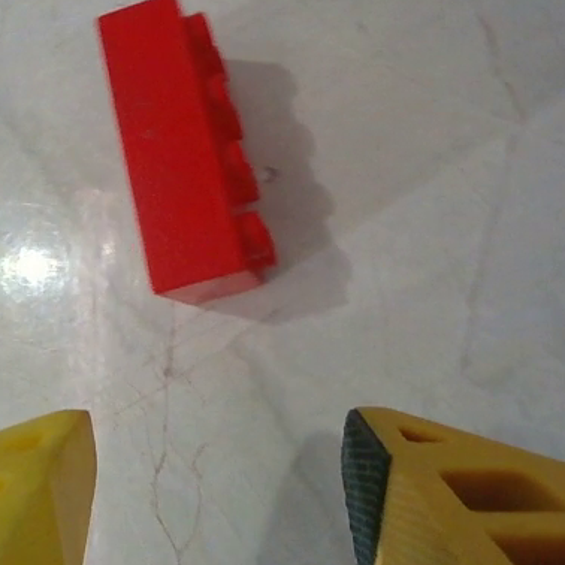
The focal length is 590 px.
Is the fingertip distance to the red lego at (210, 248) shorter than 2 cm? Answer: no
